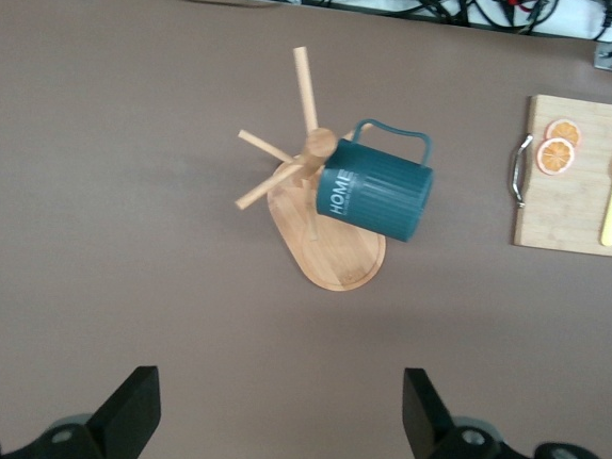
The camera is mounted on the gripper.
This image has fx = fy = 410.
1. Pixel column 493, row 371 is how far from the camera in centimetres?
Approximately 65.6 centimetres
2. Using depth, how far is pixel column 271, row 225 from pixel column 113, row 143 in centimetres?
Approximately 25.9 centimetres
3. Roughly how far is pixel column 534, row 161 from pixel column 604, row 231 in the actual scene in centimetres?
Approximately 16.0 centimetres
4. What's the spatial distance between pixel column 493, row 371 and pixel column 176, row 262 in centimetres?
Approximately 52.7 centimetres
5. At what distance from the camera does pixel column 271, row 225 appear in centimetres?
Approximately 62.4 centimetres
6. Work out how far pixel column 113, row 143 is from the camera's viewpoint. I need it in centimetres.
Approximately 60.4 centimetres
